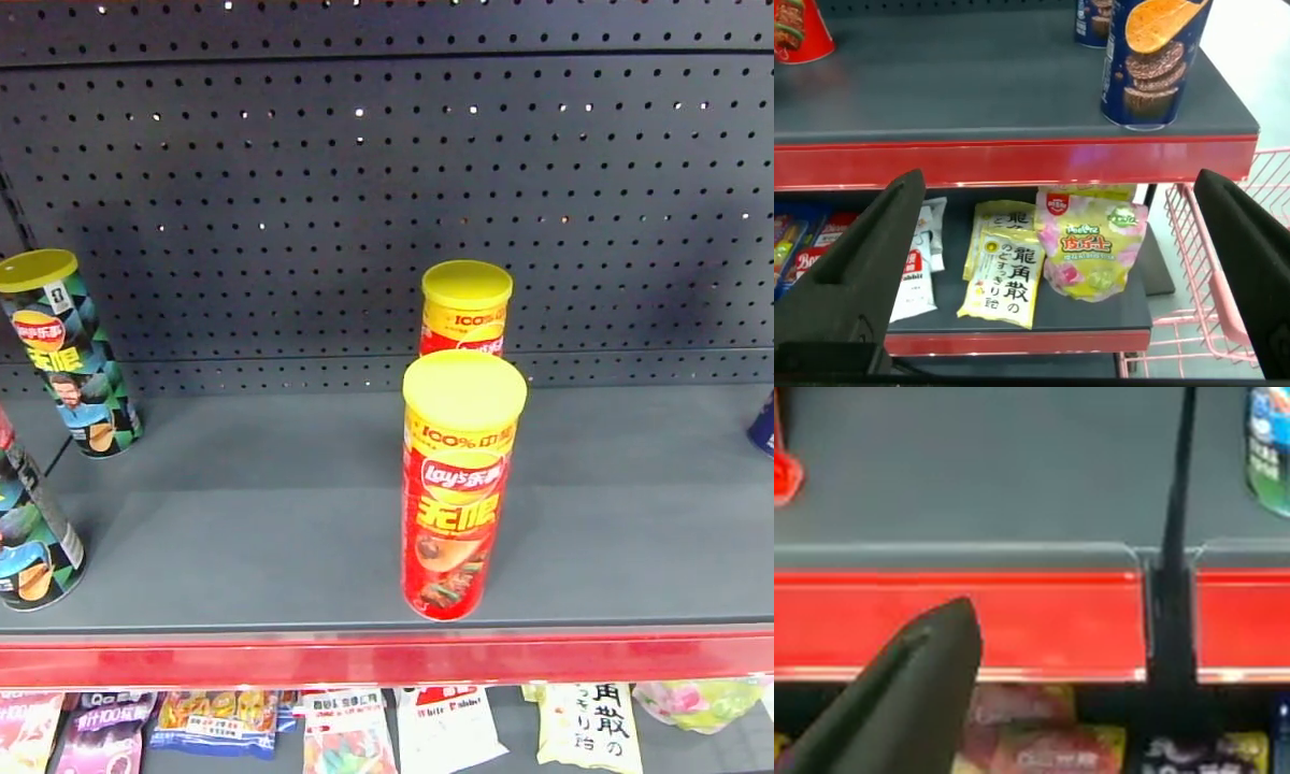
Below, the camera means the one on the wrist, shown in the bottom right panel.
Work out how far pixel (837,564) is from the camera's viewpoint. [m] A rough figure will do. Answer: 0.33 metres.
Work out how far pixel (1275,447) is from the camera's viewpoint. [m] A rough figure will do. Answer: 0.29 metres.
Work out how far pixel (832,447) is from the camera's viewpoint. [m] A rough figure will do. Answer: 0.40 metres.
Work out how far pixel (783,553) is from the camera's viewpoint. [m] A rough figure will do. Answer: 0.34 metres.
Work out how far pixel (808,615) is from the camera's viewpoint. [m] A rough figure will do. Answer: 0.33 metres.
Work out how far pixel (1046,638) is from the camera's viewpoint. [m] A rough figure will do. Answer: 0.31 metres.
